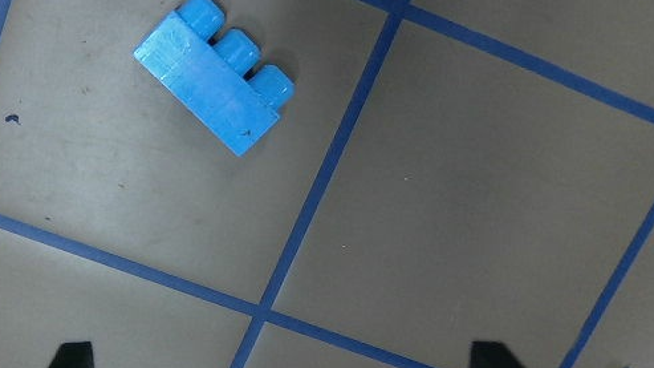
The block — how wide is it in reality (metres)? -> 0.058 m
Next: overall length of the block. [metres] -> 0.095 m
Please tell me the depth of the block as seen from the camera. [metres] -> 0.384 m
